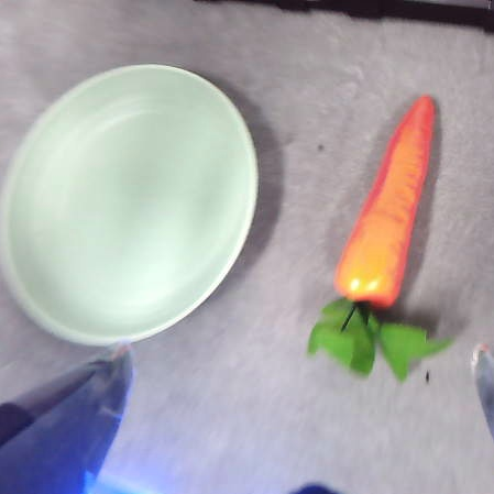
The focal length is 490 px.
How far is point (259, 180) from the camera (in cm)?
34.4
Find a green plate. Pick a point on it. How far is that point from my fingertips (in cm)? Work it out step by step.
Where the fingertips would meet: at (306, 358), depth ≈ 13.4 cm
Green plate: at (128, 202), depth ≈ 36.6 cm
Forward = object depth − fingertip depth = 36.6 − 13.4 = 23.2 cm
Right of the fingertips ≈ -13.2 cm
Down from the fingertips ≈ -7.0 cm
Distance = √(forward² + right² + down²) = √(23.2² + (-13.2)² + (-7.0)²) = 27.6 cm
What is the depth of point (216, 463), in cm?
31.6
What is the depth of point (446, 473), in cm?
28.2
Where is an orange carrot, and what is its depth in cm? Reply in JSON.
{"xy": [372, 263], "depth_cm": 27.9}
